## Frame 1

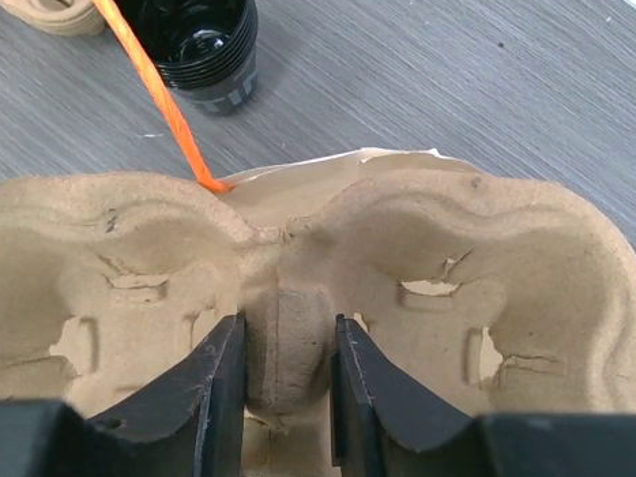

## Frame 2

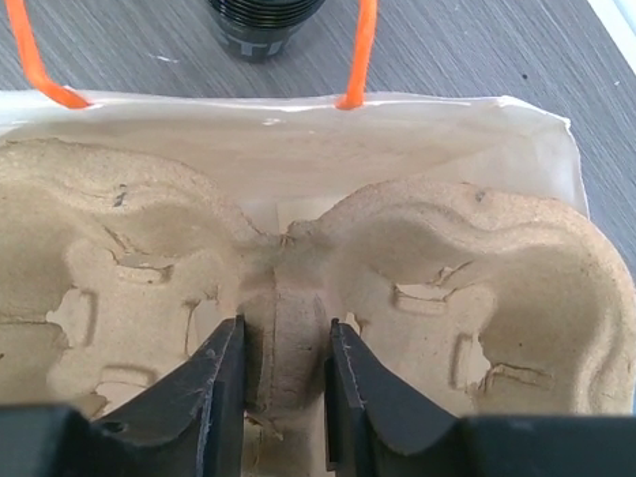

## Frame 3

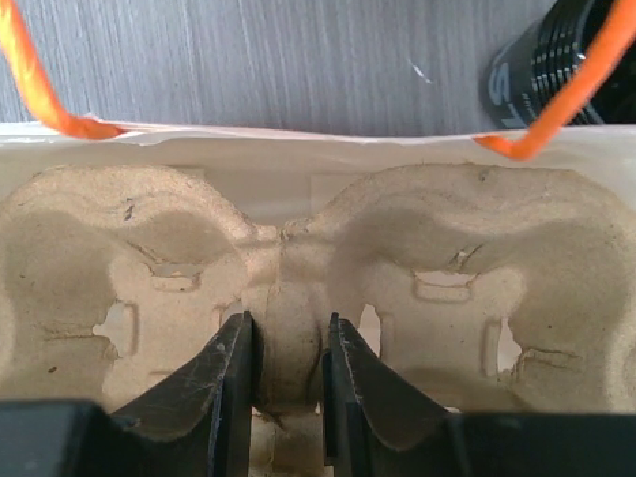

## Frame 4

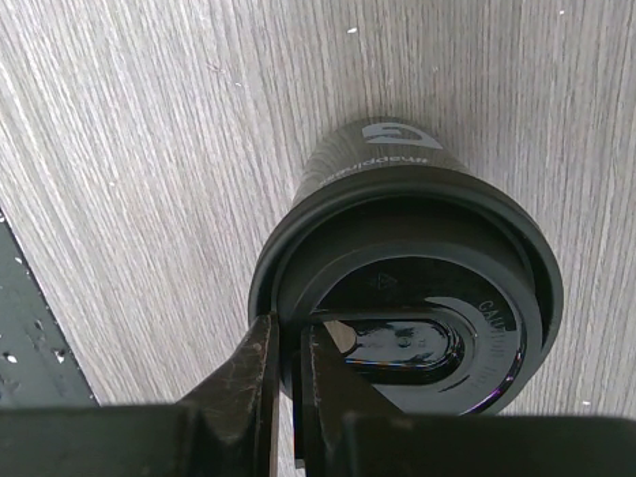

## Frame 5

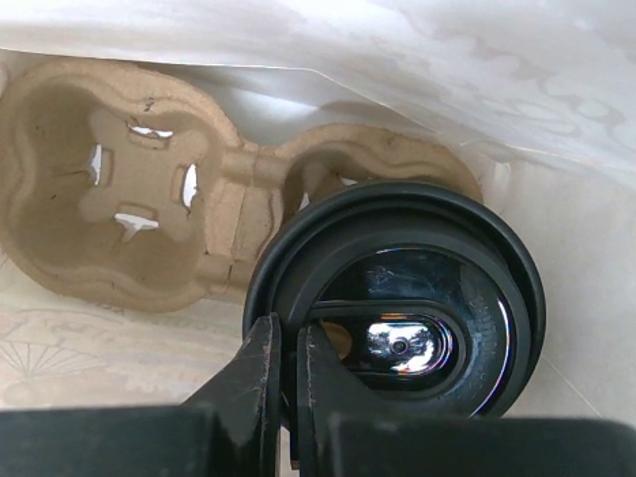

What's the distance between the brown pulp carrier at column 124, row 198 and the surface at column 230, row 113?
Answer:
7.0 cm.
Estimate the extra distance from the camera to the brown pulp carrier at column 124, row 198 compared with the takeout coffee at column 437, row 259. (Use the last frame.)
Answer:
12.1 cm.
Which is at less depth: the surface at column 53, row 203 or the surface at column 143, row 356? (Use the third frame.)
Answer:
The surface at column 53, row 203.
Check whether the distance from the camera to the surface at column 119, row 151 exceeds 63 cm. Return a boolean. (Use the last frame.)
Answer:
False
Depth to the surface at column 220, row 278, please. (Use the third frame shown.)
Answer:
17.9 cm.
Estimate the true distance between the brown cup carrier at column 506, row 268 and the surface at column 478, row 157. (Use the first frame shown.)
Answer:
28.9 cm.
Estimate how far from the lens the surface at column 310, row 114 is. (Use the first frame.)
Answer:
44.3 cm.
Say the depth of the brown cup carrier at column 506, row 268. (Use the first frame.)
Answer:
16.5 cm.
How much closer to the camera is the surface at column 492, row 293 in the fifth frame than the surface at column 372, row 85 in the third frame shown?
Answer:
21.7 cm.
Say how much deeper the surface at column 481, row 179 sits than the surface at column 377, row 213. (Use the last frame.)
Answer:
11.8 cm.
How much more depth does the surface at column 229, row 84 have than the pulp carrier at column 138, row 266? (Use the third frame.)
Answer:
16.8 cm.
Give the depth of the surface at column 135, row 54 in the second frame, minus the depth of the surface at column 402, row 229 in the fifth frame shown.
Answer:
25.9 cm.
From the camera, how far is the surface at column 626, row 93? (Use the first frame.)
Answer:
43.9 cm.
